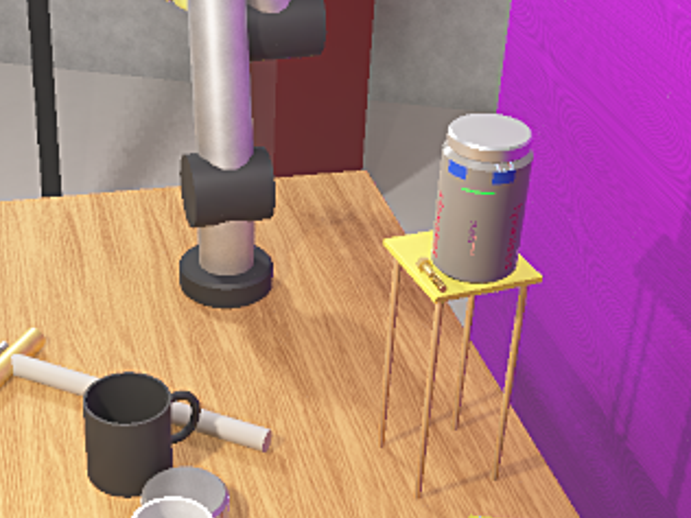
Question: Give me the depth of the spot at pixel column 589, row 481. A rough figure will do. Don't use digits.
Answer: one hundred seventy-seven centimetres

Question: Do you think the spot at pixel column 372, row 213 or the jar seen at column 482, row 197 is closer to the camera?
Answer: the jar seen at column 482, row 197

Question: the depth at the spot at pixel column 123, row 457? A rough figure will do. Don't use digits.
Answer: one hundred twenty-eight centimetres

